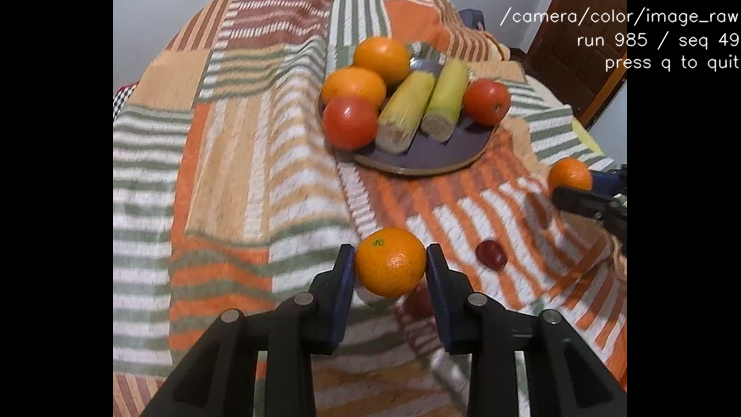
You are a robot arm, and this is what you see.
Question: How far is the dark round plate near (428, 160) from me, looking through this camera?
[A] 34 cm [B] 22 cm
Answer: B

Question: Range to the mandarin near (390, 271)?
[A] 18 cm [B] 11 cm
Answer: B

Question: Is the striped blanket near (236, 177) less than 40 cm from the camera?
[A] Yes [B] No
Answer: A

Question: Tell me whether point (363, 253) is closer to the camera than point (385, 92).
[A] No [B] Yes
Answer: B

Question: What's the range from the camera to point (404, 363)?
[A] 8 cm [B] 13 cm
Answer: B

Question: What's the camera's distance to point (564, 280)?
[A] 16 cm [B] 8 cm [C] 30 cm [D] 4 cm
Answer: A

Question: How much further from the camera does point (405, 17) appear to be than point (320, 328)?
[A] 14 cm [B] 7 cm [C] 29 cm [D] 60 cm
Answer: C

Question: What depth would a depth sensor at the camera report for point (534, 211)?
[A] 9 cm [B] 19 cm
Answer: B

